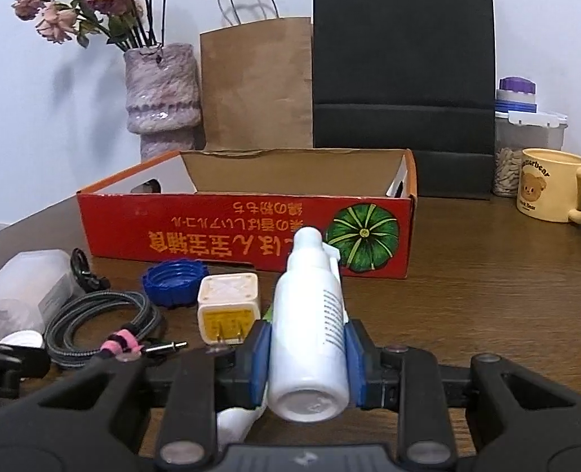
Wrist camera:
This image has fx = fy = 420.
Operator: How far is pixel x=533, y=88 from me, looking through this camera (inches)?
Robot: The depth is 19.2 in.
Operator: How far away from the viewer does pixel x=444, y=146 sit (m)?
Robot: 0.539 m from the camera.
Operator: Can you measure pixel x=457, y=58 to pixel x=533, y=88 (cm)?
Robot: Looks like 12.2 cm.
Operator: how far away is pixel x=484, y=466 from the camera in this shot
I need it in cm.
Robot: It's roughly 4.9 cm from the lens.
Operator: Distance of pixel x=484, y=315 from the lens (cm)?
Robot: About 28.0 cm from the camera.
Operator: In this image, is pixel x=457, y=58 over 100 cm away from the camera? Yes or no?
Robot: no
